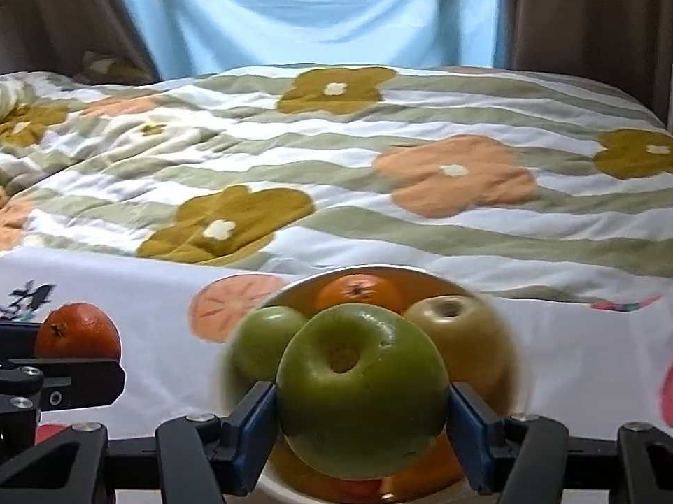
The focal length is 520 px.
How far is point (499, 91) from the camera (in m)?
1.120
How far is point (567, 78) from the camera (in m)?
1.220
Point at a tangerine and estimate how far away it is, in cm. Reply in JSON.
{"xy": [77, 330], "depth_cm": 18.0}
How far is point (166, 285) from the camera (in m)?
0.451
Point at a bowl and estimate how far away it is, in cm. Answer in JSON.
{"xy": [434, 481], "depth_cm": 25.2}
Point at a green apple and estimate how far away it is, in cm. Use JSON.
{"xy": [360, 377], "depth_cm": 11.9}
